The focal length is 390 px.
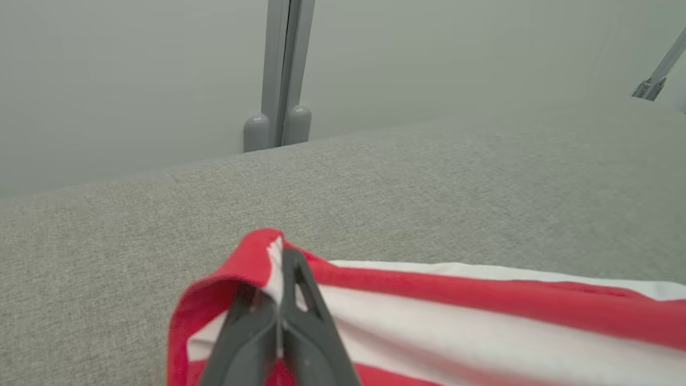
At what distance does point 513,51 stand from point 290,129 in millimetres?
427

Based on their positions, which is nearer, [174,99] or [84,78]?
[84,78]

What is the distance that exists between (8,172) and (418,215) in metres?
0.446

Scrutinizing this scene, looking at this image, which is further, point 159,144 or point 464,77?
point 464,77

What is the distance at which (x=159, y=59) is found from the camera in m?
0.412

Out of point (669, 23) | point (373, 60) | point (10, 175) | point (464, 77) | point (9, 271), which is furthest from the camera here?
point (669, 23)

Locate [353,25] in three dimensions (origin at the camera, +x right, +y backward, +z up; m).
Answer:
(0.013, -0.532, 0.221)

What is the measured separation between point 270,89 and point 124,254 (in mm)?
383

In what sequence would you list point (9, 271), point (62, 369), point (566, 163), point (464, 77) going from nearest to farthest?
point (62, 369) → point (9, 271) → point (566, 163) → point (464, 77)

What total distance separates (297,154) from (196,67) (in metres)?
0.241

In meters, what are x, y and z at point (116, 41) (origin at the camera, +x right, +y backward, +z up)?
(-0.231, -0.376, 0.157)

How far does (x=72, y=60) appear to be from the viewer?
1.190 ft

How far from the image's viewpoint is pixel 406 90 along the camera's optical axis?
66.5cm

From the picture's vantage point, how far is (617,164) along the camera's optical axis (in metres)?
0.366

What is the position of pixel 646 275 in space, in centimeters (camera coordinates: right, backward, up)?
(17.0, -24.1, -4.7)

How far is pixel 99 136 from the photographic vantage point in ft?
1.403

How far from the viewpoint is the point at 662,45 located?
3.218 ft

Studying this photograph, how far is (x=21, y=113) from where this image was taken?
36.5 cm

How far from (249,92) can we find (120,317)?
0.399 m

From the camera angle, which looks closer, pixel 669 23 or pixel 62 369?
pixel 62 369

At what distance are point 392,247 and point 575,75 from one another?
2.797 ft

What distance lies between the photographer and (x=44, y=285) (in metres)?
0.156

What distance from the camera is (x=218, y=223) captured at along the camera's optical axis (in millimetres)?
206
